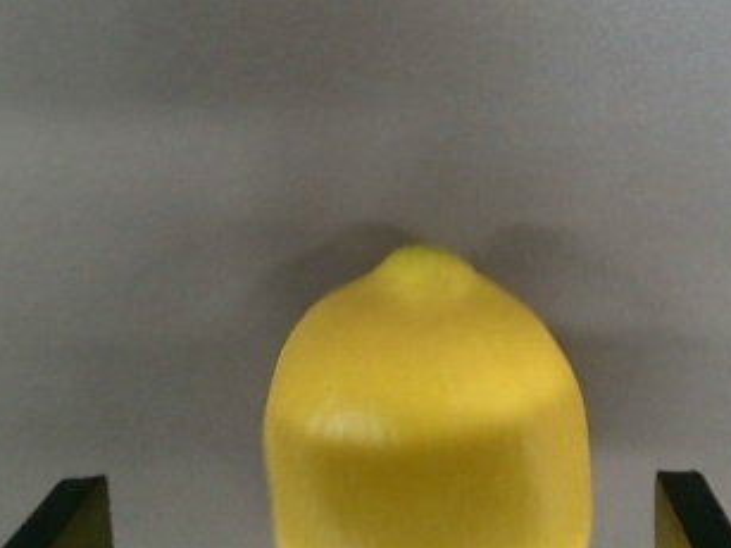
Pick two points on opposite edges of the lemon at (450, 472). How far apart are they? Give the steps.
Real span ≈ 6.0 cm
Endpoints: (267, 472), (589, 472)
Span in pixels = 589 - 267 = 322 px
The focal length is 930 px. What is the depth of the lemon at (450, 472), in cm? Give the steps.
Distance = focal length × real span / span in pixels = 930 × 6.0 / 322 = 17.3 cm
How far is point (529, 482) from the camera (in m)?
0.162
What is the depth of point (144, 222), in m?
0.205
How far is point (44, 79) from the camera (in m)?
0.199
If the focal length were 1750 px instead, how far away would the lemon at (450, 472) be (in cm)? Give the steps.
Distance = focal length × real span / span in pixels = 1750 × 6.0 / 322 = 32.6 cm
